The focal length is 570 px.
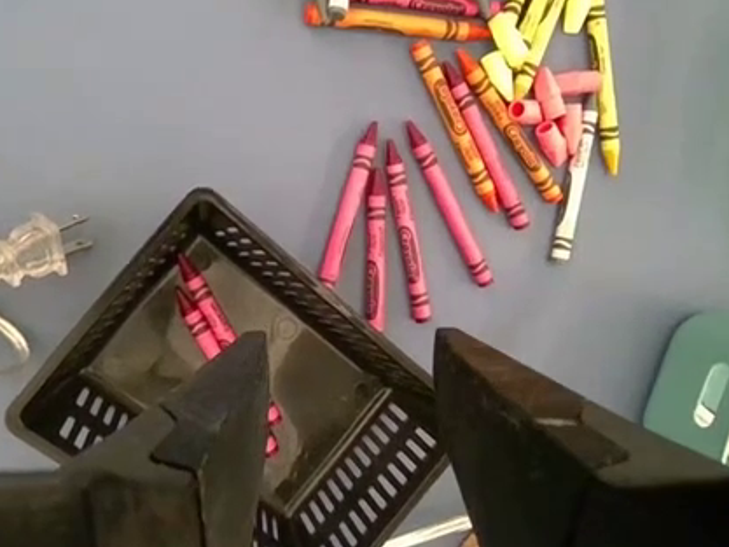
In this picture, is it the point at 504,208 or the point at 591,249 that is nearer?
the point at 504,208

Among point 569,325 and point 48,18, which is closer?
point 48,18

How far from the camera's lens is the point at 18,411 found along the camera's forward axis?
188 millimetres

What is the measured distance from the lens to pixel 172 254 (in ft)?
0.78

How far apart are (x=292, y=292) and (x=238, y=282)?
0.03 metres

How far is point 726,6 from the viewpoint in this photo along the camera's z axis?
33.4 cm

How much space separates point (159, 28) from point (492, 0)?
0.16m

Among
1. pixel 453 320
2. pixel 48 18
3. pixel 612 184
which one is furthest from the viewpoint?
pixel 612 184

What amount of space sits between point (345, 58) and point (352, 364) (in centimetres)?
14.7

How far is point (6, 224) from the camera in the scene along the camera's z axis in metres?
0.23

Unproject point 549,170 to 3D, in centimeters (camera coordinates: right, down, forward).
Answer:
(9.5, -5.4, 30.8)

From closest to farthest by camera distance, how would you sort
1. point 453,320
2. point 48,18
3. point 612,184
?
point 48,18 < point 453,320 < point 612,184

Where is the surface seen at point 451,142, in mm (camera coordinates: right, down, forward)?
(42, -65, 289)

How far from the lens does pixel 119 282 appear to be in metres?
0.20

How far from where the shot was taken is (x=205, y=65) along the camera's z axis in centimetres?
24.4

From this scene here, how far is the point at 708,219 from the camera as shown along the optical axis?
34.9cm

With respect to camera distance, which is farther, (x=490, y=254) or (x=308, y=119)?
(x=490, y=254)

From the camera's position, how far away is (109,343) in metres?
0.24

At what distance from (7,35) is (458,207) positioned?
0.708 ft

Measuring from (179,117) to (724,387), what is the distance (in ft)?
0.96

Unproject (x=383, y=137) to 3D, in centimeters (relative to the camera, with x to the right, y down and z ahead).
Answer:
(0.8, -6.6, 27.7)

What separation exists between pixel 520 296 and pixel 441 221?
6.2 cm

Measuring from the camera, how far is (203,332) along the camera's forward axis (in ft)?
0.82
